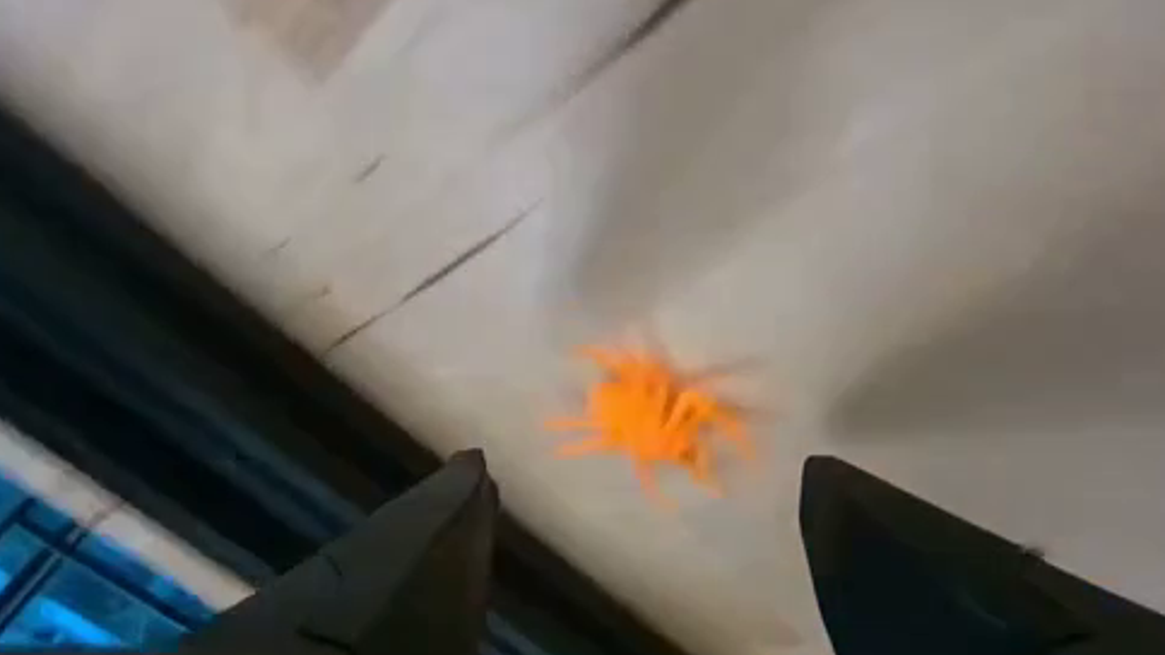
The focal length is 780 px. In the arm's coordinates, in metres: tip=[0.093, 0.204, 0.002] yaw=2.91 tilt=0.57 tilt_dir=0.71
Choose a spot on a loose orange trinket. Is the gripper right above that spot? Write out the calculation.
Loose orange trinket: pixel (651, 412)
Spot straight below the gripper: (678, 446)
Offset right in the picture ≈ -0.005 m
Offset up in the picture ≈ 0.006 m
Picture right, in the arm's axes = (cos(yaw), sin(yaw)) = (cos(2.91), sin(2.91)) = (-0.973, 0.230)
Picture up, in the arm's axes = (-sin(yaw), cos(yaw)) = (-0.230, -0.973)
Move = offset right × picture right + offset up × picture up = -0.005 × (-0.973, 0.230) + 0.006 × (-0.230, -0.973) = (0.003, -0.007) m
New position = tip + move = (0.093, 0.204) + (0.003, -0.007) = (0.096, 0.197) m
Length of the move = √(0.003² + (-0.007)²) = 0.008 m
Lined up (within 0.02 m)? 0.008 < 0.02, so yes
